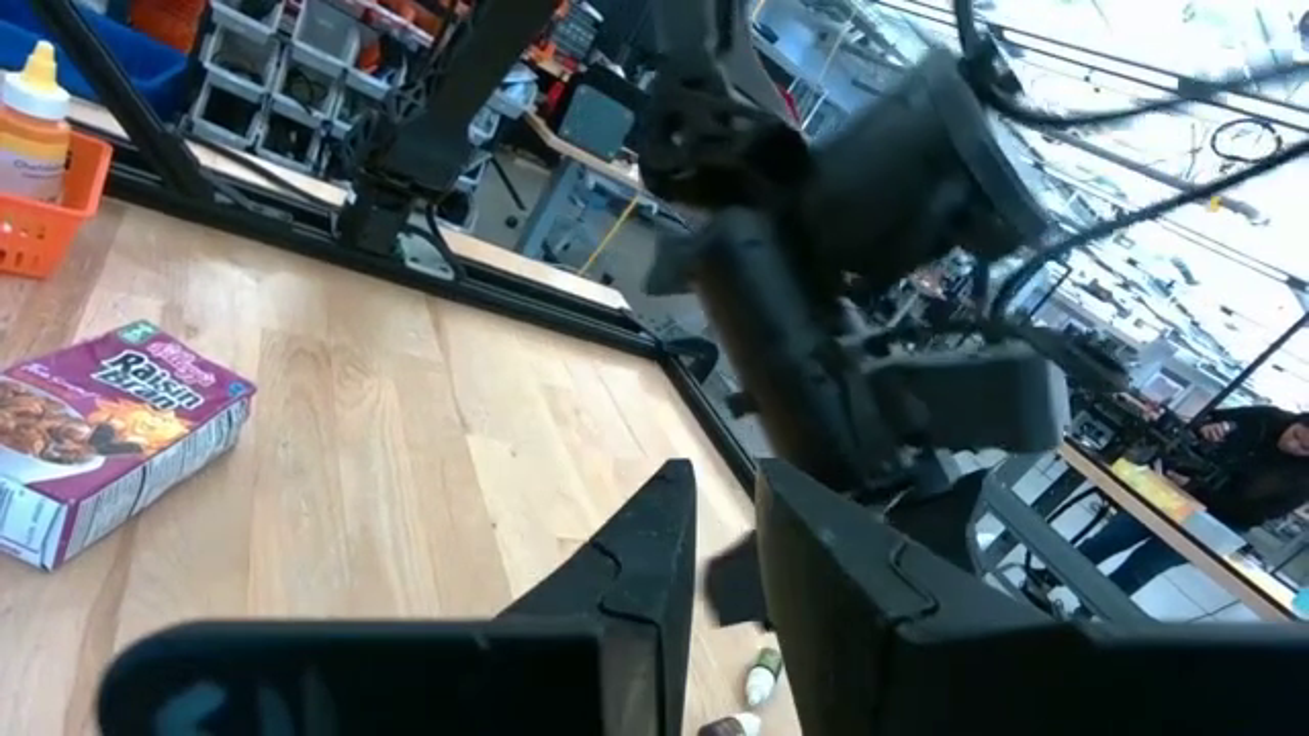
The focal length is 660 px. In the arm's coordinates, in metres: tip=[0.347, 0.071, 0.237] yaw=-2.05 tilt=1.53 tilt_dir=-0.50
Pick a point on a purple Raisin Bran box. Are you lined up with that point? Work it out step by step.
Purple Raisin Bran box: at (125, 409)
Spot straight below the gripper: below the picture
Gap right in the picture: about -0.191 m
Gap up in the picture: about 0.177 m
Picture right, in the arm's axes = (cos(yaw), sin(yaw)) = (cos(-2.05), sin(-2.05)) = (-0.461, -0.887)
Picture up, in the arm's axes = (-sin(yaw), cos(yaw)) = (0.887, -0.461)
Move = gap right * picture right + gap up * picture up = -0.191 * (-0.461, -0.887) + 0.177 * (0.887, -0.461) = (0.245, 0.088) m
New position = tip + move = (0.347, 0.071) + (0.245, 0.088) = (0.592, 0.159) m
Length of the move = sqrt(0.245^2 + 0.088^2) = 0.260 m
Lined up (within 0.02 m)? 0.260 >= 0.02, so no
